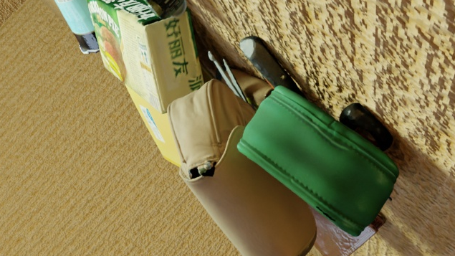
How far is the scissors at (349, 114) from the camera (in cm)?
61.6
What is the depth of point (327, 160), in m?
0.53
